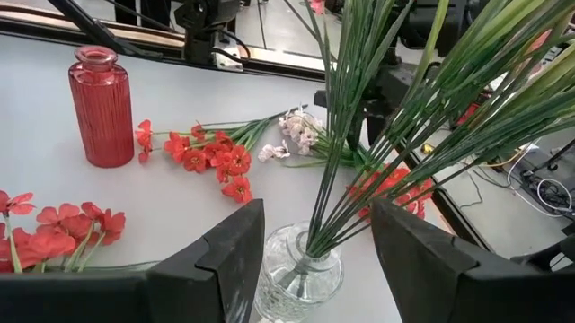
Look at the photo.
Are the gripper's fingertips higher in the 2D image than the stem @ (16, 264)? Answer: Yes.
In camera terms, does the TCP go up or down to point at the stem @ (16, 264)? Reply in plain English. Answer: In the wrist camera image, pointing straight at the stem @ (16, 264) requires the gripper to move down.
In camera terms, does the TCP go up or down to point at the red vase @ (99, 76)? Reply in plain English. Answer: In the wrist camera image, pointing straight at the red vase @ (99, 76) requires the gripper to move up.
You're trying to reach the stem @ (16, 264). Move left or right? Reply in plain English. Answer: Relative to my fingers, the stem @ (16, 264) is on my left.
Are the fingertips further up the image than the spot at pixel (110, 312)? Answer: Yes.
